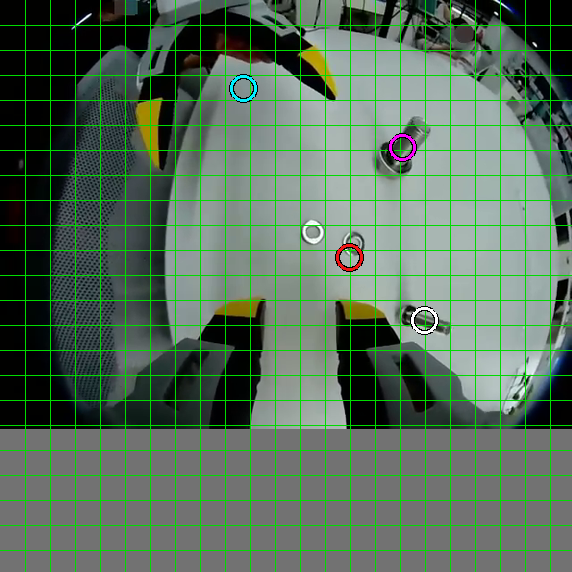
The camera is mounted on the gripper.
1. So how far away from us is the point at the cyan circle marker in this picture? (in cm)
The camera's distance to the point at the cyan circle marker comes out to 21.0 centimetres.
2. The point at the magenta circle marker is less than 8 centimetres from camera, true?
no
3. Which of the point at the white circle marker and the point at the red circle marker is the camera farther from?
Of the point at the white circle marker and the point at the red circle marker, the camera is farther from the point at the red circle marker.
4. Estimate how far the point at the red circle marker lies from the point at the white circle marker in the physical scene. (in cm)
The distance separating the point at the white circle marker and the point at the red circle marker is roughly 8.3 centimetres.
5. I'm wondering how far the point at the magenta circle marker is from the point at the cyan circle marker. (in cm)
Between the point at the cyan circle marker and the point at the magenta circle marker, the distance is 21.3 centimetres.
